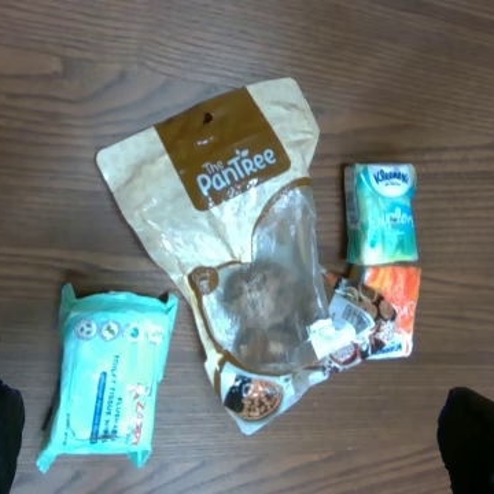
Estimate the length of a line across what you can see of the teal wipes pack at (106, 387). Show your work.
True span ≈ 10.8 cm
Endpoints: (97, 452), (120, 292)
Span in pixels = √((120 - 97)² + (452 - 292)²) = 162 px
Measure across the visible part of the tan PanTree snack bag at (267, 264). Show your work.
True span ≈ 19.4 cm
Endpoints: (189, 108), (317, 363)
Span in pixels = √((317 - 189)² + (363 - 108)²) = 285 px
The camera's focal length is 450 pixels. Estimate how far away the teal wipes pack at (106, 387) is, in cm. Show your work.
Distance from the camera = focal length · true span / span in pixels = 450 · 10.8 / 162 = 30.0 cm
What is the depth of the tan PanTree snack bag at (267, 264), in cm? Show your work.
Distance from the camera = focal length · true span / span in pixels = 450 · 19.4 / 285 = 30.6 cm
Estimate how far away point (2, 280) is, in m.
0.289
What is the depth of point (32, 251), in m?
0.292
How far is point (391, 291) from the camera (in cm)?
33.9
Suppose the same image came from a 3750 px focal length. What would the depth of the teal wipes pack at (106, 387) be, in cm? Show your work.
Distance from the camera = focal length · true span / span in pixels = 3750 · 10.8 / 162 = 250.0 cm
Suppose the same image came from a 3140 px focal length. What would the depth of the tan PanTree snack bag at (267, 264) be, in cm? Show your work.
Distance from the camera = focal length · true span / span in pixels = 3140 · 19.4 / 285 = 213.7 cm
